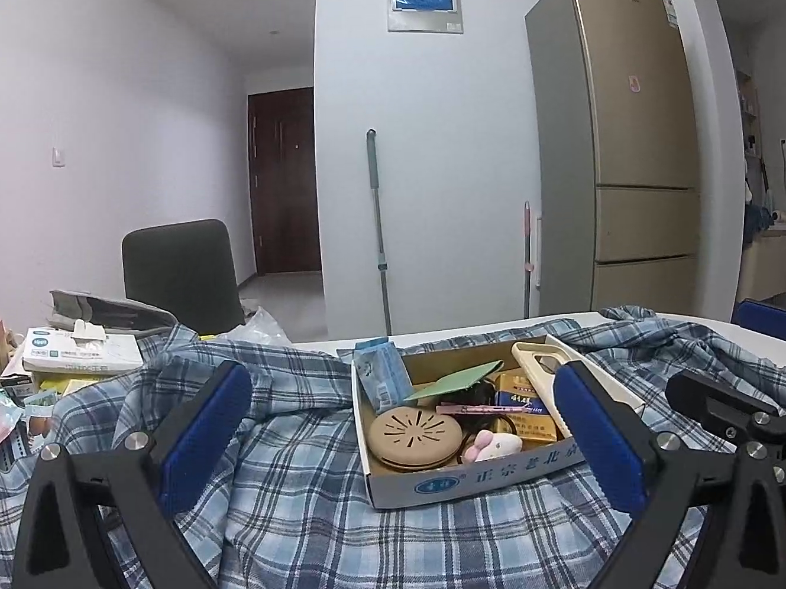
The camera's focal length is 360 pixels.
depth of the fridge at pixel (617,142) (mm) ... 972
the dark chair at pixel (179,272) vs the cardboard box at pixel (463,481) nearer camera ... cardboard box
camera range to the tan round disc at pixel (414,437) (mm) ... 281
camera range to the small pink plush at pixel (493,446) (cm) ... 24
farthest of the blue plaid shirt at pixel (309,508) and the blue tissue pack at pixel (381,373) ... blue tissue pack
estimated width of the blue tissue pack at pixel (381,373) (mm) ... 49
